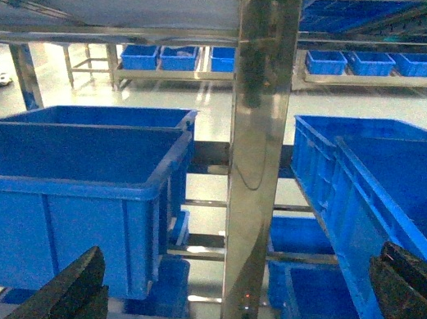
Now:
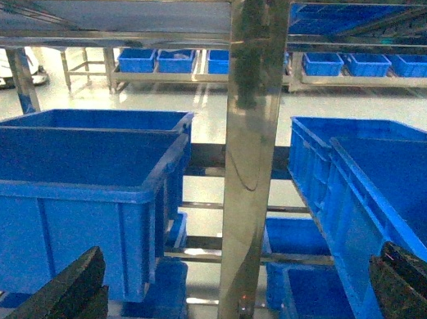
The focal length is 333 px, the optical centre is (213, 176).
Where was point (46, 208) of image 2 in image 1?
[50, 204]
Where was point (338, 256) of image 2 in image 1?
[342, 255]
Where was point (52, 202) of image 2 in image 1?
[56, 198]
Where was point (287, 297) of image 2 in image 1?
[289, 296]
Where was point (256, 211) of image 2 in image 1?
[262, 209]
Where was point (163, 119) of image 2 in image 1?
[166, 117]
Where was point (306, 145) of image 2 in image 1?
[310, 143]
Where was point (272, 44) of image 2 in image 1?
[281, 42]
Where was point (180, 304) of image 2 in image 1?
[182, 302]
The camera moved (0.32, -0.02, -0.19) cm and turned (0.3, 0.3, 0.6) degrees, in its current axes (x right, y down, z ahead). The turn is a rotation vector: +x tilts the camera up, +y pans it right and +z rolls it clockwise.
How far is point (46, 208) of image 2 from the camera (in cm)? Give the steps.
In image 1: (50, 204)
Lens distortion: small
With the camera's turn undone = (50, 204) rotated by (-0.3, -0.3, -0.6) degrees = (48, 208)
Parallax in x = 48 - 46 = 2 px, too small to triangulate
Depth ≈ 40.3 cm
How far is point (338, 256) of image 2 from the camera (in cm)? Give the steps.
In image 1: (342, 255)
Lens distortion: small
With the camera's turn undone = (342, 255) rotated by (-0.3, -0.3, -0.6) degrees = (341, 255)
Parallax in x = 341 - 338 = 3 px, too small to triangulate
Depth ≈ 52.5 cm
